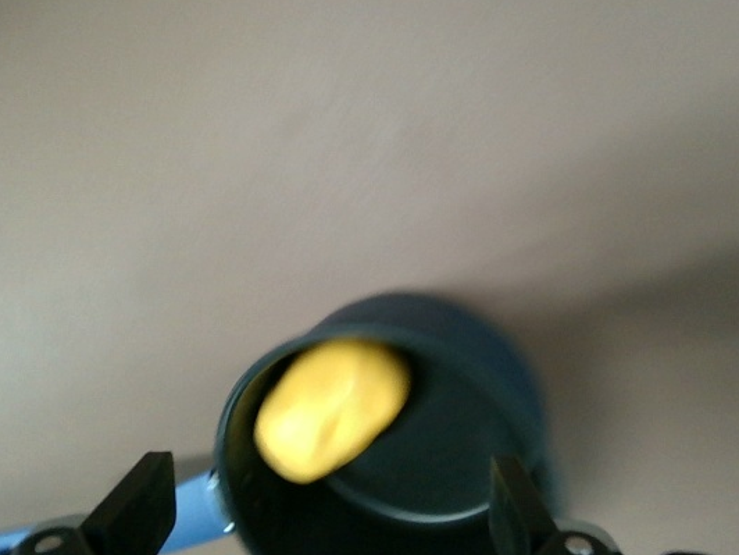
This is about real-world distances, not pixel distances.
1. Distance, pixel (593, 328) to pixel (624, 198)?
0.071 meters
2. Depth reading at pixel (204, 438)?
0.385 meters
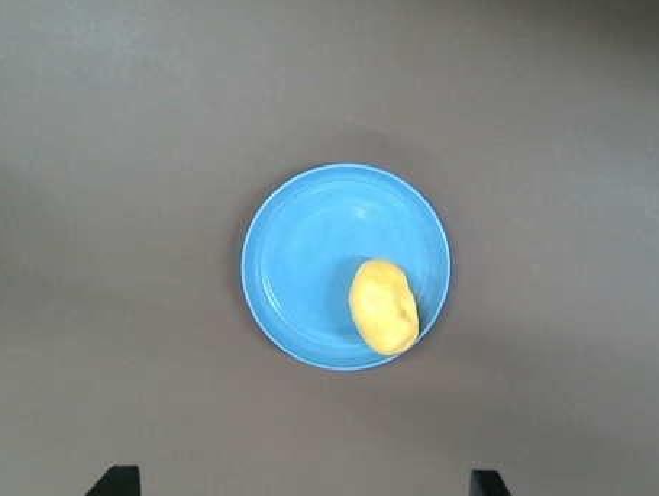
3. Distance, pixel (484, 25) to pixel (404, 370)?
0.341 meters
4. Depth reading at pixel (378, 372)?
0.564 meters
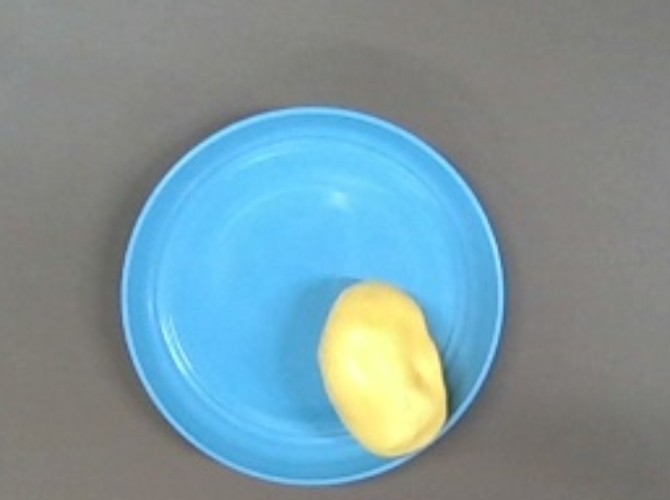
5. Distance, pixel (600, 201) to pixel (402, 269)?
0.112 meters
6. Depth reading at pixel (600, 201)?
0.546 meters
